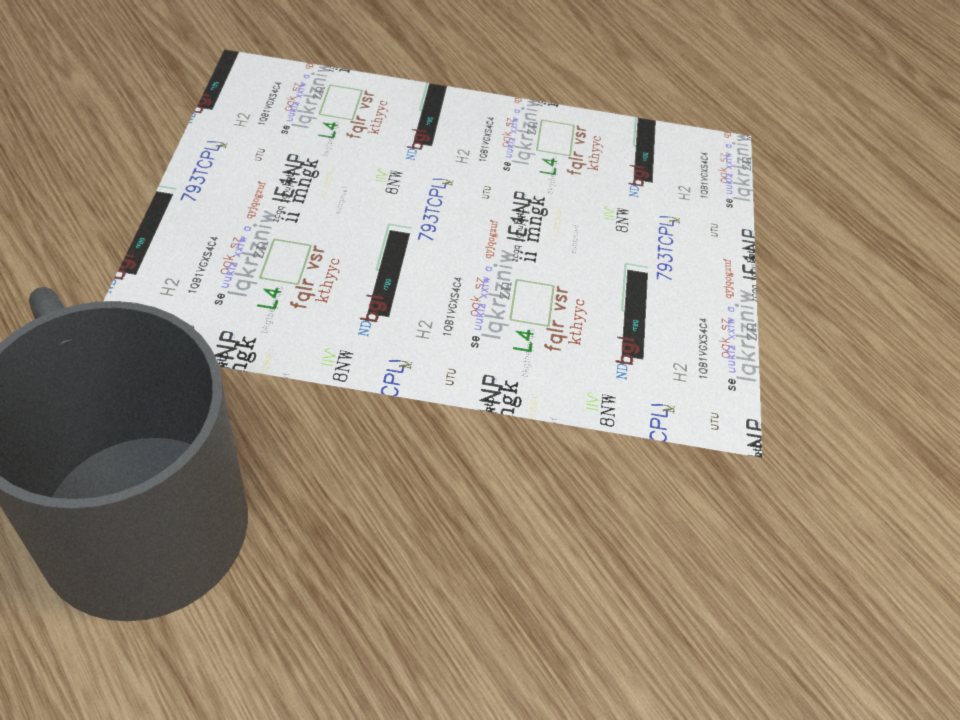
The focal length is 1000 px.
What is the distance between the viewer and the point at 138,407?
1.268 ft

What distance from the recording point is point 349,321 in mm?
454

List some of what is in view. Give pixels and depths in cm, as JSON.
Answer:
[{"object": "mug", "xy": [112, 434], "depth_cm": 39.5}]

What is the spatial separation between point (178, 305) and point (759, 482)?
0.873ft

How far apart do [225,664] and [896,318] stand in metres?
0.344

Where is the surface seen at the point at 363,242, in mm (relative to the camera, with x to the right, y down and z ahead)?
(-56, -57, 483)

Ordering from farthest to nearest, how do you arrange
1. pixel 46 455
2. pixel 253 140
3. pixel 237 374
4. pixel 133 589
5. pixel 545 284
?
pixel 253 140, pixel 545 284, pixel 237 374, pixel 46 455, pixel 133 589

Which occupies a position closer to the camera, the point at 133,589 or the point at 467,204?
the point at 133,589

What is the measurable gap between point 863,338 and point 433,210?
8.53 inches

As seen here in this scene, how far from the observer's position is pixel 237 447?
411mm

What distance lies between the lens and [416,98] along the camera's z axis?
1.801 ft

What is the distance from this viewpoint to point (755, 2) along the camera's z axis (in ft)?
2.079

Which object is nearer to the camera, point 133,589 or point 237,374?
point 133,589

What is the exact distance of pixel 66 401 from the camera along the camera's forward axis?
36.6cm

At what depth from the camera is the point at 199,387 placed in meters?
0.360

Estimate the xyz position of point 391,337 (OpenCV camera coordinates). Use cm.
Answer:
(-4.0, -1.0, 45.1)

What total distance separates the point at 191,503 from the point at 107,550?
1.15 inches

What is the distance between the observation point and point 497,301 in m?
0.469
